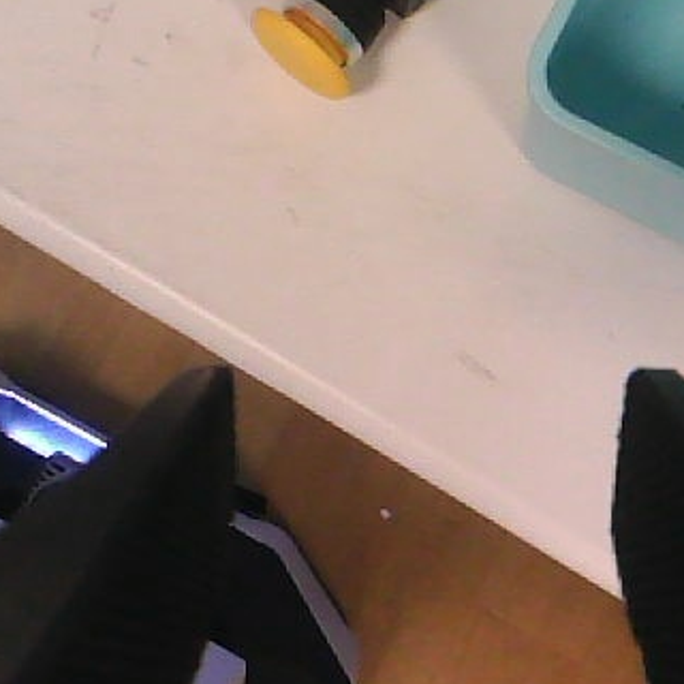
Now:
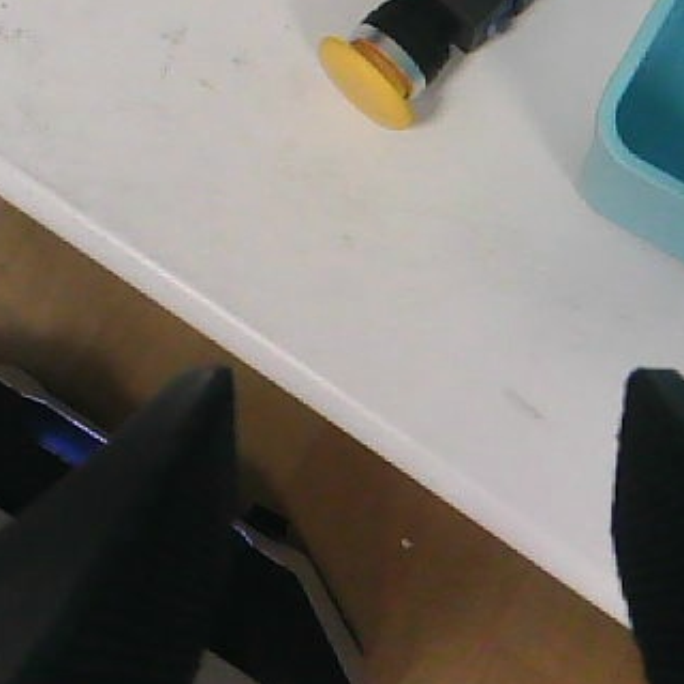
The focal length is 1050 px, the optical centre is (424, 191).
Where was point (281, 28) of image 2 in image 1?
[213, 2]
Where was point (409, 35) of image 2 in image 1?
[342, 1]
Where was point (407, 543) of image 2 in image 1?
[386, 515]
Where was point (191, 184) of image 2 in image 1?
[129, 165]
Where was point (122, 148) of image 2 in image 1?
[57, 131]
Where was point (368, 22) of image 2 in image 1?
out of view
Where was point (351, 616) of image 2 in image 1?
[334, 589]
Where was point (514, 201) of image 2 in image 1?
[457, 166]
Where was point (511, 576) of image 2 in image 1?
[491, 539]
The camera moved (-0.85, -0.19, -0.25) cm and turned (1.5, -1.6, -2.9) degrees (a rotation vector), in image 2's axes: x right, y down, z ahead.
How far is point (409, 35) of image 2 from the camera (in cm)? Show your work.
Same point in image 1: (342, 1)
Lens distortion: small
Corrected for the turn = (342, 1) rotated by (-1.5, 1.6, 2.9) degrees = (381, 26)
Disparity in x = 381 - 409 = -28 px
Pixels from centre = 381 - 424 = -43 px
Depth = (focal length * move right - pixels from centre * move ahead) / disparity = (1050 * (-0.85) - (-43) * (-0.25)) / (-28) = (-892.5 - 10.75) / (-28) = -903.25 / (-28) = 32.3 cm
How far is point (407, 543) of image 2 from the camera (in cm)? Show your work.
Same point in image 1: (386, 515)
Lens distortion: small
Corrected for the turn = (386, 515) rotated by (-1.5, 1.6, 2.9) degrees = (398, 543)
Disparity in x = 398 - 407 = -9 px, too small to triangulate
Depth by eye: about 107.3 cm
